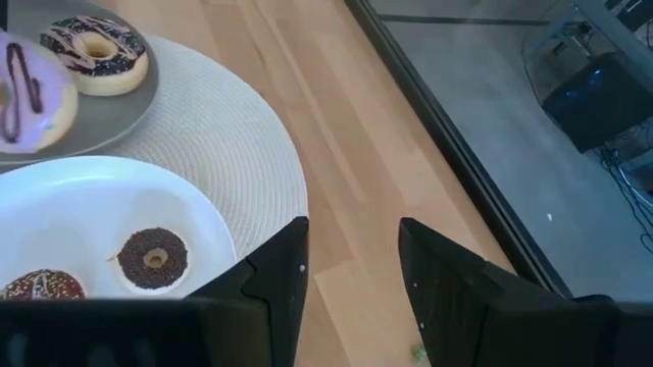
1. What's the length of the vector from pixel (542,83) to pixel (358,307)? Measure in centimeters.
285.9 cm
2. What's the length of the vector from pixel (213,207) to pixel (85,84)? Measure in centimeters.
15.5 cm
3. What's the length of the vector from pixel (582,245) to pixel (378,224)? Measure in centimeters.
194.4 cm
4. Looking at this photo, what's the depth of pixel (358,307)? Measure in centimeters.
30.1 cm
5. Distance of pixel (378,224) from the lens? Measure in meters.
0.353 m
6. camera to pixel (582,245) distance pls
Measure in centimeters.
175.5 cm
